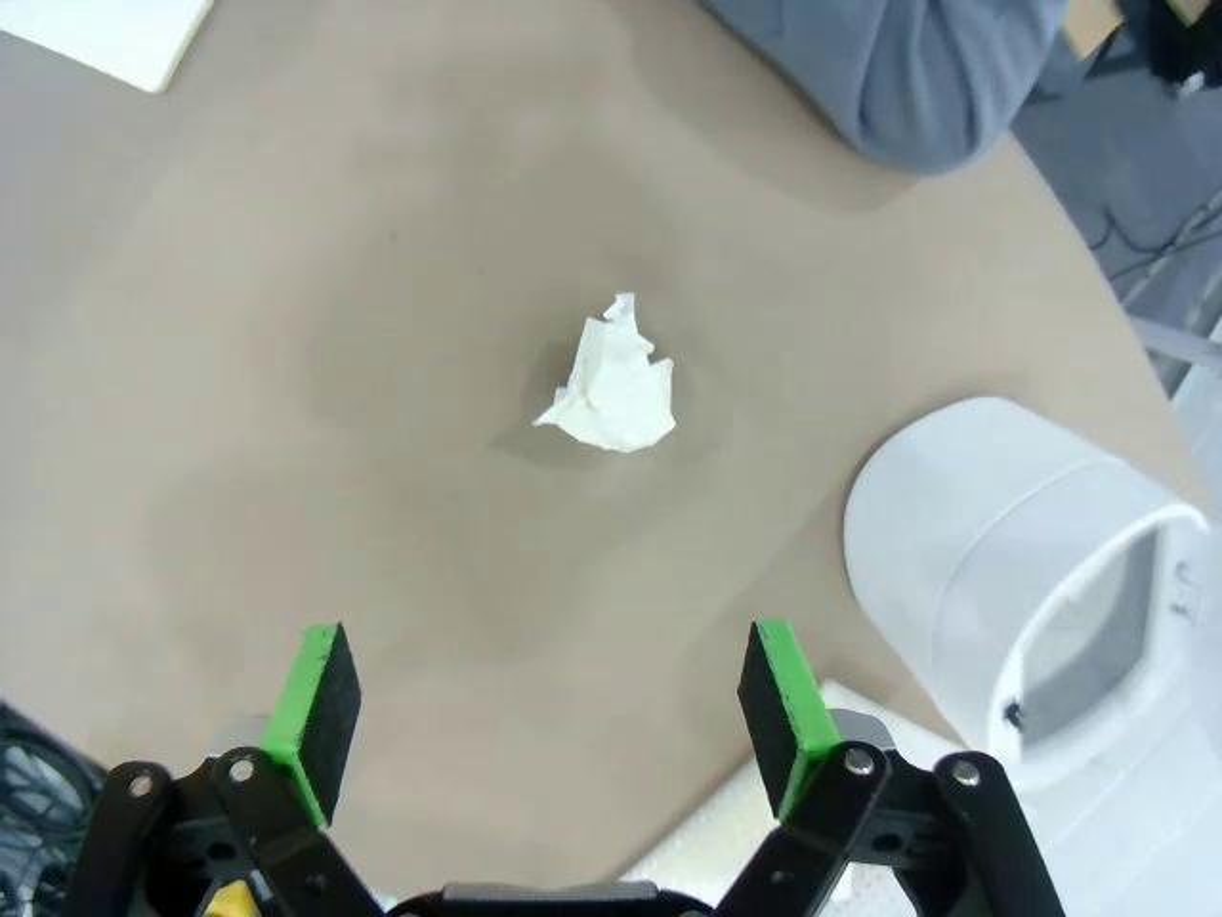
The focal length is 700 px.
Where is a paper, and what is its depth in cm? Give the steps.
Position in the image: (613, 405)
Edge pixels: (575, 355), (669, 403)
Apparent size = √((669 - 575)² + (403 - 355)²) = 106 px
True size ≈ 4.0 cm
Distance from the camera = focal length · true size / apparent size = 700 · 4.0 / 106 = 26.4 cm
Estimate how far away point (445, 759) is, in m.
0.359
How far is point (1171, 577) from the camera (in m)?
0.233
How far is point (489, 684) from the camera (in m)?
0.343
